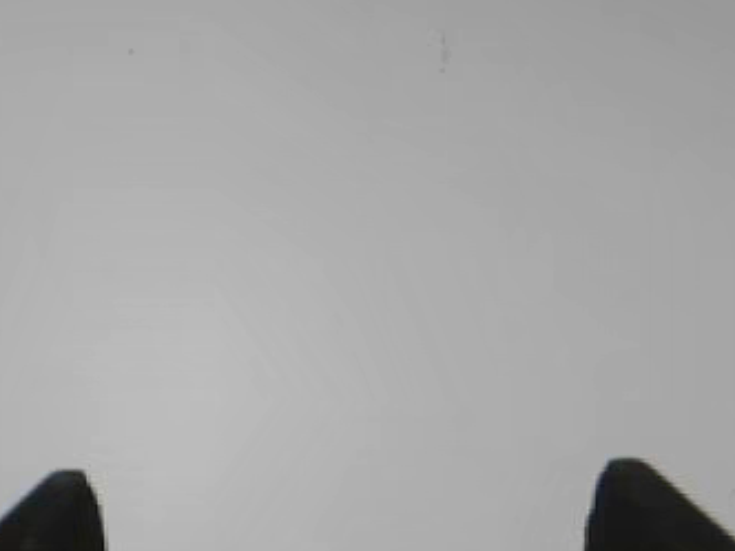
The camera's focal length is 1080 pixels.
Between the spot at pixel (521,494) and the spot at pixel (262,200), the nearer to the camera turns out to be the spot at pixel (521,494).
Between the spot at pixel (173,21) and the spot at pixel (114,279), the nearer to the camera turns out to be the spot at pixel (114,279).
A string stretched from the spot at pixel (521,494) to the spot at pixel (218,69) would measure 19 centimetres.
